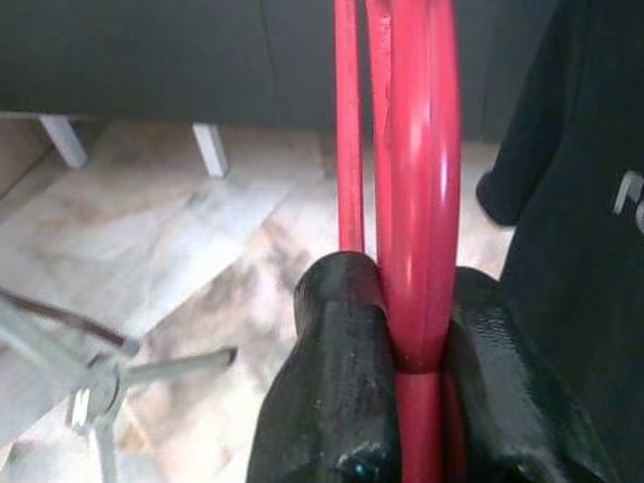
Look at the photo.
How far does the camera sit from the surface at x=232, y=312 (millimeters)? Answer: Depth: 1064 millimeters.
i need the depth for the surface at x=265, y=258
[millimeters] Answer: It's roughly 1149 millimeters from the lens.
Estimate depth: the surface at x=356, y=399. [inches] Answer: About 2.4 inches from the camera.
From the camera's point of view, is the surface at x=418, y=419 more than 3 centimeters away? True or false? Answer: true
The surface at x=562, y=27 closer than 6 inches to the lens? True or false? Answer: false
